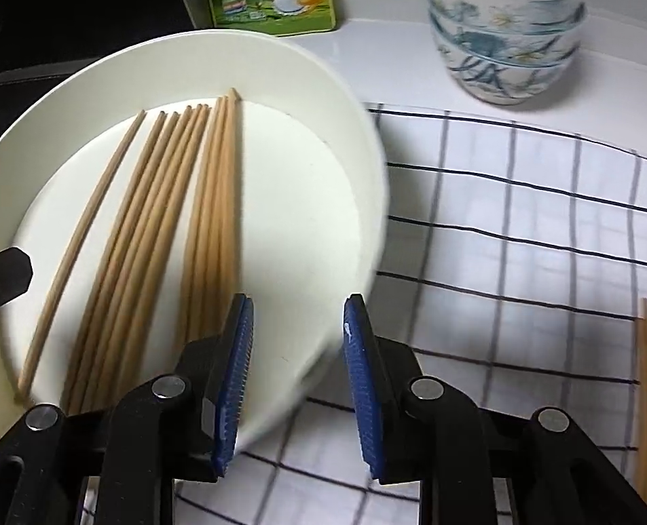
Seen from the camera, the chopsticks at (159, 226) lies at a depth of 10 inches.
The checked cloth at (567, 267) has a depth from the camera of 9 inches.
Pixel (192, 215) has a depth from the camera of 10 inches.
The depth of pixel (47, 371) is 8 inches.
